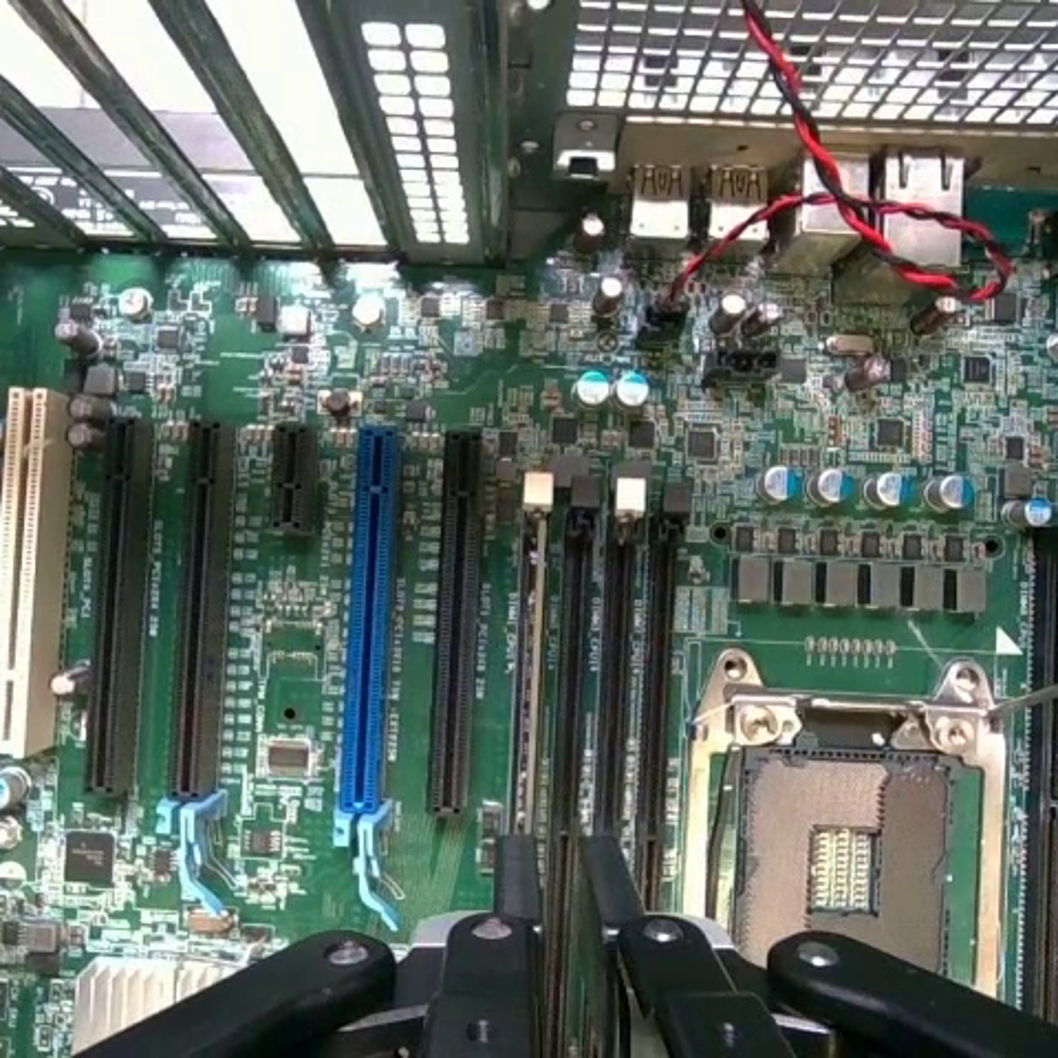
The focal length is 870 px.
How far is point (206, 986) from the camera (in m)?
0.204
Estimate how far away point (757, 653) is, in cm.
21.0
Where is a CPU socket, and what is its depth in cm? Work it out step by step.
Position in the image: (865, 834)
Opposite edges: (686, 812), (1003, 827)
Apparent span = sqrt((1003 - 686)**2 + (827 - 812)**2) = 317 px
Physical span ~ 7.7 cm
Distance from the camera = focal length * physical span / apparent span = 870 * 7.7 / 317 = 21.1 cm
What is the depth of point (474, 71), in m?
0.131
